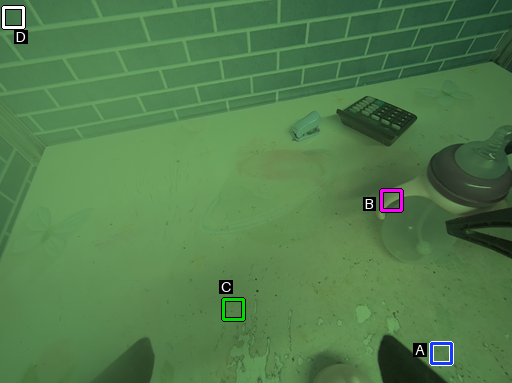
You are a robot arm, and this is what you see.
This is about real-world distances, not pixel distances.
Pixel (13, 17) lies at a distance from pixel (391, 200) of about 0.595 m.
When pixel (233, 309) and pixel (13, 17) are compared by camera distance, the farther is pixel (13, 17).
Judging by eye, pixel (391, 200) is 0.261 m from the camera.
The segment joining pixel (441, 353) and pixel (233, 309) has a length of 0.245 m.
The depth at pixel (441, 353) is 0.237 m.
